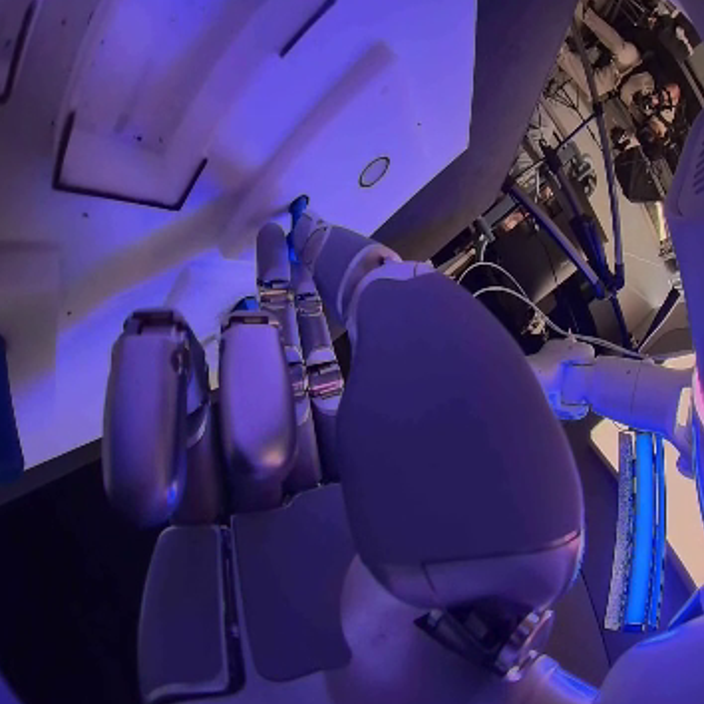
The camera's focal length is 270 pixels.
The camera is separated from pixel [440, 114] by 14 cm.
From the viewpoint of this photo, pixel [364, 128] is 11 cm away.
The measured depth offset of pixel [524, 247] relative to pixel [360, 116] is 115 cm.
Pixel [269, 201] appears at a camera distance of 12 cm.
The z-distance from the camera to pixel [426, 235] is 41 cm.
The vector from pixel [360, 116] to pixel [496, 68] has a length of 12 cm.
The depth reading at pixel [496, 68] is 12 cm.
